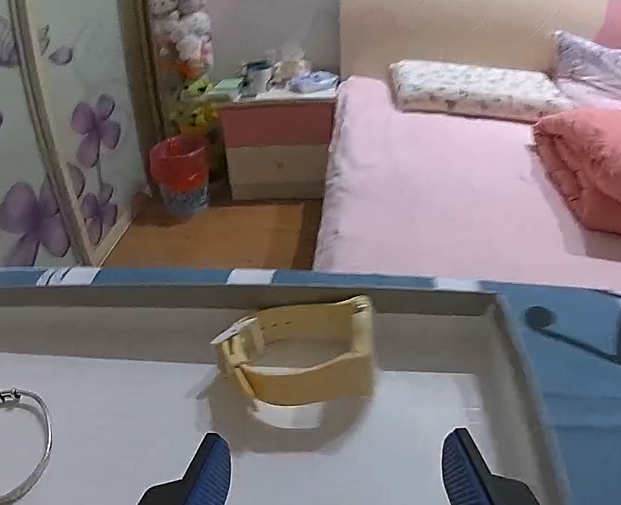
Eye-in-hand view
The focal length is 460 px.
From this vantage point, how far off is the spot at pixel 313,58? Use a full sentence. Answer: Judging by eye, the spot at pixel 313,58 is 194.5 centimetres from the camera.
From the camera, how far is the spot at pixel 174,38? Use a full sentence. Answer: From where the picture was taken, the spot at pixel 174,38 is about 174.3 centimetres away.
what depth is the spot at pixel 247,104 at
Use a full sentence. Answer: The distance from the camera to the spot at pixel 247,104 is 175.0 centimetres.
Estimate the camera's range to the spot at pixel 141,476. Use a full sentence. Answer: The estimated depth of the spot at pixel 141,476 from the camera is 17.4 centimetres.
